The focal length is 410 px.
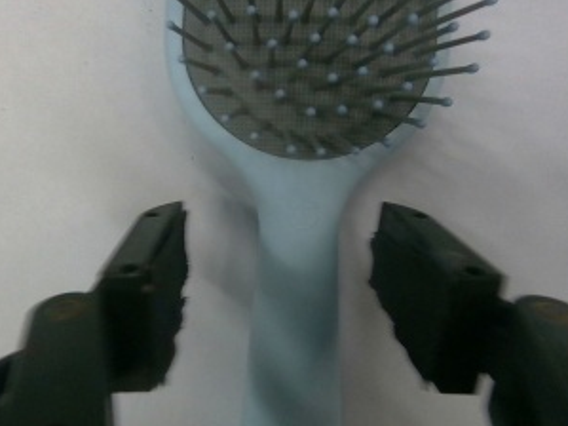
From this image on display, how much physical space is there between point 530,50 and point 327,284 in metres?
0.094

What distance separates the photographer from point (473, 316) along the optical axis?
0.071 meters

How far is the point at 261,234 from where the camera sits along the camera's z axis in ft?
0.294

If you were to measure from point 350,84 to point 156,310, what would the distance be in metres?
0.056

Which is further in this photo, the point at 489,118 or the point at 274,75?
the point at 489,118

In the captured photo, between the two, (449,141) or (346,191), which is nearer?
(346,191)

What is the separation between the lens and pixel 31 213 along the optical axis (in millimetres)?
114

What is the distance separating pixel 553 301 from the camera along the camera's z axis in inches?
2.72

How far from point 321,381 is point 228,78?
65 mm

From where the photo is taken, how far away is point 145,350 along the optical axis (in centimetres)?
6.7

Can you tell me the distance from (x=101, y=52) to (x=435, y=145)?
10.0 cm

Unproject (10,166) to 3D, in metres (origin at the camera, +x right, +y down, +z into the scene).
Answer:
(-0.080, -0.014, 0.112)

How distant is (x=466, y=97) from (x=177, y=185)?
0.087 metres

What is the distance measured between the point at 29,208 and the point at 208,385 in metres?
0.075

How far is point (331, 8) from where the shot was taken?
0.078 metres

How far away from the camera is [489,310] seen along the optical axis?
7.0 centimetres

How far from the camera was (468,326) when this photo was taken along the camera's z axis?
71 mm

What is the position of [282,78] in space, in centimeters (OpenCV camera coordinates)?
(-0.1, -2.6, 8.2)

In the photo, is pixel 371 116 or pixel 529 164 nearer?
pixel 371 116

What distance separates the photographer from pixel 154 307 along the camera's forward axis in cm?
6.7

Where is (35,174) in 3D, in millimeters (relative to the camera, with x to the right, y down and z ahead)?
(-73, -11, 113)
